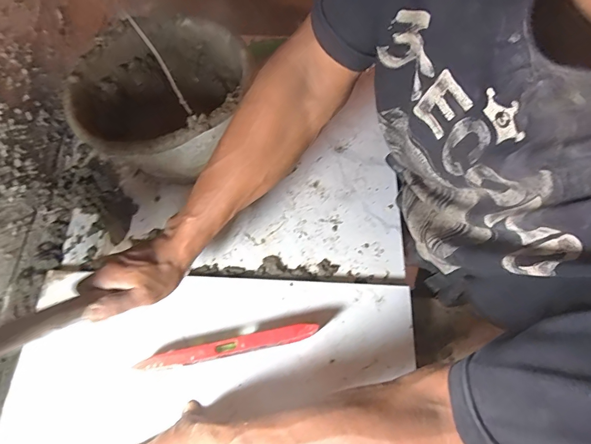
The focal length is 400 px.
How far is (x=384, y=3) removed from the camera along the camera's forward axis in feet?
0.945

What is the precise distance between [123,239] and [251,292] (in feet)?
0.690

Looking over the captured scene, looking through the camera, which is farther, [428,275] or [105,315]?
[428,275]

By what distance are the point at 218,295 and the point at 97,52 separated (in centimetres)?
36.6

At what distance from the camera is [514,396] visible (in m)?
0.206

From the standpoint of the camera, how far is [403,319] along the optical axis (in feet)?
1.717

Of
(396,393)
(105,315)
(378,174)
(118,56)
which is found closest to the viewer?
(396,393)

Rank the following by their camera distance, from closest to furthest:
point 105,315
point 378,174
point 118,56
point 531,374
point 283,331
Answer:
point 531,374
point 105,315
point 283,331
point 118,56
point 378,174

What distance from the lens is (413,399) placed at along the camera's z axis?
268 mm

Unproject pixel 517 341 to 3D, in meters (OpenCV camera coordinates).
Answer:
(0.127, 0.068, 0.226)

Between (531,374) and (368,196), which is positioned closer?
(531,374)

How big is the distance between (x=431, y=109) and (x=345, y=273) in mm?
301

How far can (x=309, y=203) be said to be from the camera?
61.7 cm

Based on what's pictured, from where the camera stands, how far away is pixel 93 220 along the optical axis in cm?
59.2

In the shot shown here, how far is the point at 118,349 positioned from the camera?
48.9cm

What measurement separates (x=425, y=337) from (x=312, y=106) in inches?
14.11

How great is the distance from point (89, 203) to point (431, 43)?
0.525 m

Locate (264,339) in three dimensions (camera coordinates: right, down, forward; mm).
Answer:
(-37, 141, 475)

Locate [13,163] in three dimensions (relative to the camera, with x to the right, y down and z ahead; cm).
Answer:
(-36.8, -7.6, 51.8)

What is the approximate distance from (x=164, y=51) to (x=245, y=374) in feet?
1.521

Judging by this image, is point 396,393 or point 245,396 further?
point 245,396

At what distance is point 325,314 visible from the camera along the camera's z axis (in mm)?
524

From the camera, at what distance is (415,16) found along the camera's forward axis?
0.296 m
